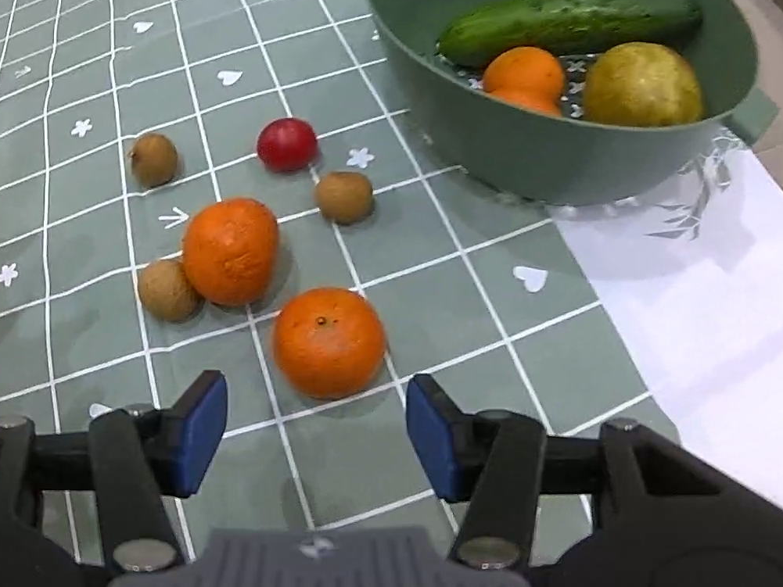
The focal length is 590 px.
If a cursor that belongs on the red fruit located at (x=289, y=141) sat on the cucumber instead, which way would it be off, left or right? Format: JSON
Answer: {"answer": "right"}
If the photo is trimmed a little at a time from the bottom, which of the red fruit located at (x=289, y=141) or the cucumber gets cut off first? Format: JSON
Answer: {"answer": "the red fruit"}
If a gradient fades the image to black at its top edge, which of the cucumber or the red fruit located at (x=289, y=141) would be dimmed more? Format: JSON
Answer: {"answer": "the cucumber"}
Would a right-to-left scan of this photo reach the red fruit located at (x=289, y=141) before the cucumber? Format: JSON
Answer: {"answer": "no"}
